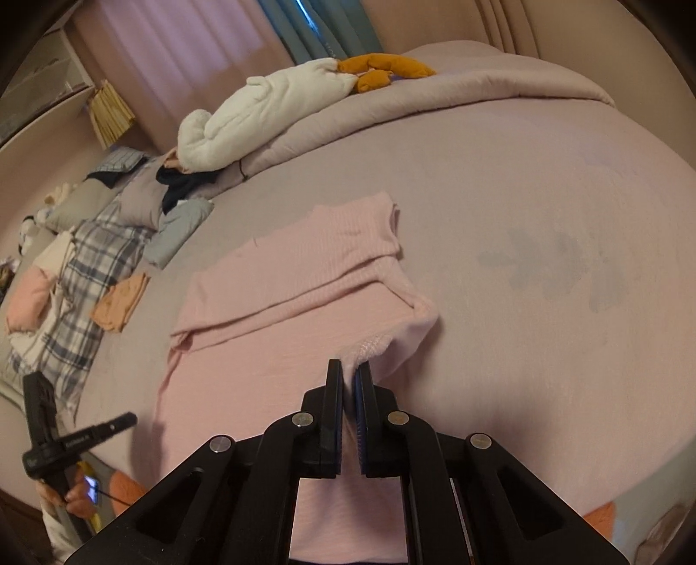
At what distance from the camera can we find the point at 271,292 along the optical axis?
1.046ft

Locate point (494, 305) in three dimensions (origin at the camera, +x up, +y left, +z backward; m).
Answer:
(-0.005, -0.123, -0.201)

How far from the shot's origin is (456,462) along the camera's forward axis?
0.063m

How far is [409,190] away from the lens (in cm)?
34.1

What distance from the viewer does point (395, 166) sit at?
395mm

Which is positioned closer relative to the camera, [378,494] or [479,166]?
[378,494]

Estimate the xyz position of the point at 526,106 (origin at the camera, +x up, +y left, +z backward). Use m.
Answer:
(0.430, -0.399, -0.380)

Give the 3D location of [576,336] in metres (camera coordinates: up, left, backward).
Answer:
(-0.029, -0.179, -0.153)

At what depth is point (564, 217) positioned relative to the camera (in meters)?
0.214

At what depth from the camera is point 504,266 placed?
0.217 metres

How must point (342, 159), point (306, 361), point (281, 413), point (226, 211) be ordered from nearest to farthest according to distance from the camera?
point (281, 413) → point (306, 361) → point (342, 159) → point (226, 211)

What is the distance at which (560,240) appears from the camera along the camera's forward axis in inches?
8.00

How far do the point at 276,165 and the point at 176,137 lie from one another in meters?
1.178

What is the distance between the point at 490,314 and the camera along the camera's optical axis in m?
0.199

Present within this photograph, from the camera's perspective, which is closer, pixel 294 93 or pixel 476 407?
pixel 476 407

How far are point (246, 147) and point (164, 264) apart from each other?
37.5 centimetres

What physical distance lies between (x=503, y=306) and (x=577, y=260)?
0.323 feet

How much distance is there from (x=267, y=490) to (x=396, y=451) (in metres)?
0.038

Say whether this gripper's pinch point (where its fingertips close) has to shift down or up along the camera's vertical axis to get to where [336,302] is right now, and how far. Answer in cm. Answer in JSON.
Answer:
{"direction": "up", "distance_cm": 3.3}

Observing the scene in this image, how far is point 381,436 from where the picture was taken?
0.241 feet

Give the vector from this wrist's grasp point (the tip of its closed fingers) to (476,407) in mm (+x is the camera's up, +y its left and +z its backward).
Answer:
(-40, -90, -33)

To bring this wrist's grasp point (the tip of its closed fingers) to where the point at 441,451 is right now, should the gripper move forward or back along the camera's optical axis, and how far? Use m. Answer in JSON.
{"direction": "back", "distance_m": 0.068}

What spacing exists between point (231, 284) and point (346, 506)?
33.1cm

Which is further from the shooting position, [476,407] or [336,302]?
[336,302]

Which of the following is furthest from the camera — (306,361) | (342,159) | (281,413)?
(342,159)

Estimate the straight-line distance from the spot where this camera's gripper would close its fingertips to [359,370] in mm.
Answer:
22

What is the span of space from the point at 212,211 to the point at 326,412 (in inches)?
28.96
